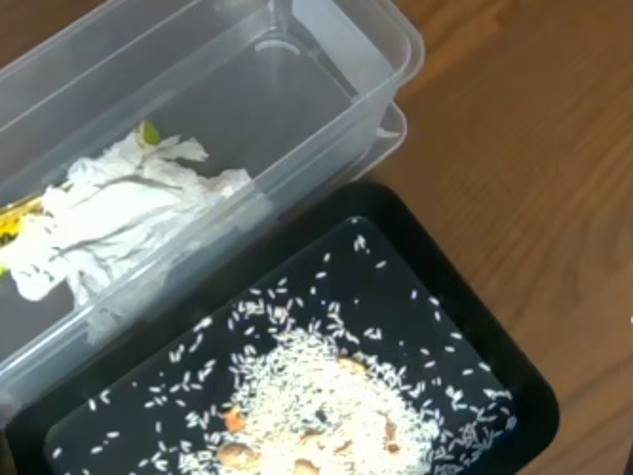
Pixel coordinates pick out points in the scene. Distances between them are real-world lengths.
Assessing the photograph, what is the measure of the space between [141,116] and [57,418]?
0.201m

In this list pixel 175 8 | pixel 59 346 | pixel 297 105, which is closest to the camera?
pixel 59 346

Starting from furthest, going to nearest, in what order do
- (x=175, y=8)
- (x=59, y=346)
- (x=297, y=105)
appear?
(x=297, y=105) > (x=175, y=8) > (x=59, y=346)

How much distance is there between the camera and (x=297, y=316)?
391mm

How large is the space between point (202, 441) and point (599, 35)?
0.401 m

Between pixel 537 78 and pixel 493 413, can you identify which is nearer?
pixel 493 413

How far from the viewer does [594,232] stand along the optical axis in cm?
41.8

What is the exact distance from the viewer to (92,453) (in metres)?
0.364

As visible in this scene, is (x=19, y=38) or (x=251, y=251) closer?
(x=251, y=251)

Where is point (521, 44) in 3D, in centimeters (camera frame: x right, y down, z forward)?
(15.0, -14.1, 45.7)

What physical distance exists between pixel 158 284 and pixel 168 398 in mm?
75

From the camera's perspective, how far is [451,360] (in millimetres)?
388

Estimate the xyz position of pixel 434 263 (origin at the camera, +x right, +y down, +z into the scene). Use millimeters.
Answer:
(75, 17, 393)

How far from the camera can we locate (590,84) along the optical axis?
1.476 ft

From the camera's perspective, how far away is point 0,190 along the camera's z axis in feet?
1.232

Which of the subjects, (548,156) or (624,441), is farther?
(548,156)

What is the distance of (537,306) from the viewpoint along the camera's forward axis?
0.402 metres

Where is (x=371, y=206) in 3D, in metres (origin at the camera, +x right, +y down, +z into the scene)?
(0.036, -0.020, 0.407)

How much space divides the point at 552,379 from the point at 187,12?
1.056ft

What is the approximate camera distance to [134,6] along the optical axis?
1.128ft

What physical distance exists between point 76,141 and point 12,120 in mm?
52

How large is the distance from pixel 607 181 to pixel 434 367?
0.592 ft

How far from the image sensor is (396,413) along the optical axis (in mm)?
377
